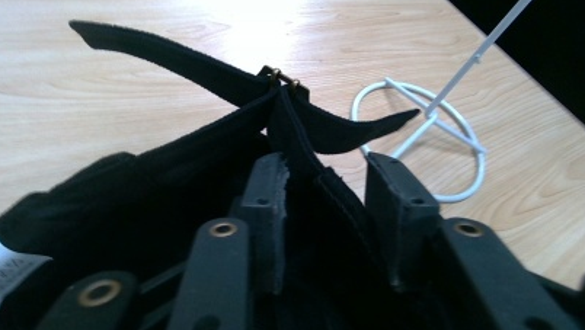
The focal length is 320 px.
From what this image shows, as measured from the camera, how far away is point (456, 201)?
26.5 cm

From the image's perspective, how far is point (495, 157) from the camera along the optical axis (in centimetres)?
31.3

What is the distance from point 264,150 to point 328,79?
198 mm

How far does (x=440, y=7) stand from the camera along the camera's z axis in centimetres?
47.4

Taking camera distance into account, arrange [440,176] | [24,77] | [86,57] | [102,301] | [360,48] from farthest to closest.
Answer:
[360,48], [440,176], [86,57], [24,77], [102,301]

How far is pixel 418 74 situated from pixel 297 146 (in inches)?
12.10

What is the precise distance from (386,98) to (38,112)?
11.18 inches

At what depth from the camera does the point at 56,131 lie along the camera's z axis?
20.0 cm

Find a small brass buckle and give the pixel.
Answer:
(283, 77)

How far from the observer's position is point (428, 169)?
10.95 inches

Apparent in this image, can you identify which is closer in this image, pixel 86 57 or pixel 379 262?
pixel 379 262

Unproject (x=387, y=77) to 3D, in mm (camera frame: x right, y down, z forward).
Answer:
(102, -93, 336)

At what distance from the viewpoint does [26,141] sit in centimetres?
19.1

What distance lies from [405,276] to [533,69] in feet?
3.284

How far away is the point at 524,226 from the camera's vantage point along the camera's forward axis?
273 mm

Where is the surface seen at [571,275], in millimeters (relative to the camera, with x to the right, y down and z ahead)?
(227, 90, 256)

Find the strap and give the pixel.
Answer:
(173, 55)

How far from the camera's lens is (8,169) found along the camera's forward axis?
180 mm

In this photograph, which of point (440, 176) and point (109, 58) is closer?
point (109, 58)
